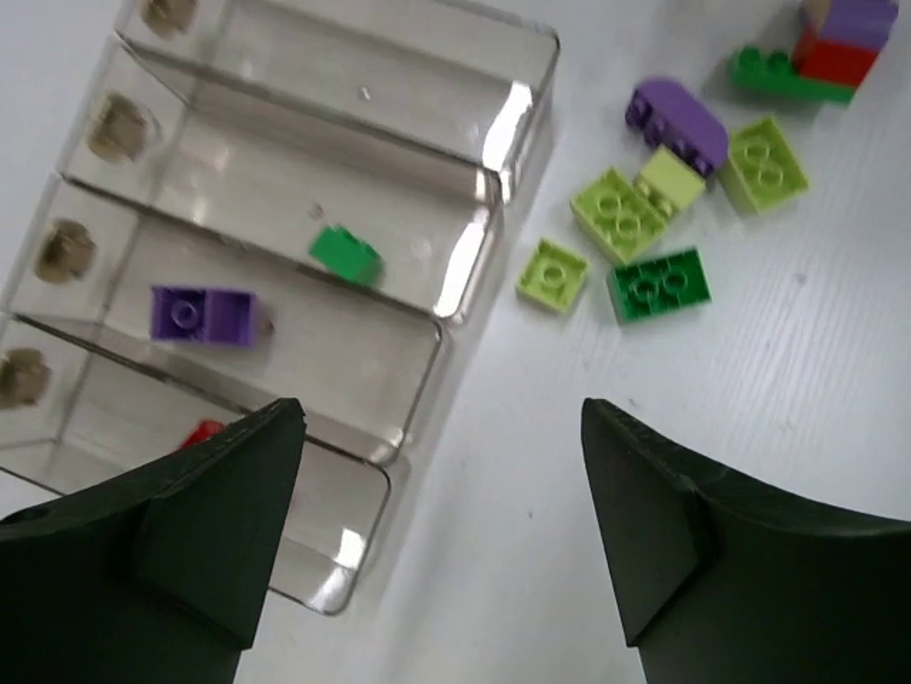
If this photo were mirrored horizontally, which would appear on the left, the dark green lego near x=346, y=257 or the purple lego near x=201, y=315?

the dark green lego

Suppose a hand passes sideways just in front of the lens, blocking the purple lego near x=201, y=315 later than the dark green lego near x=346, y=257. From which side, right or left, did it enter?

right

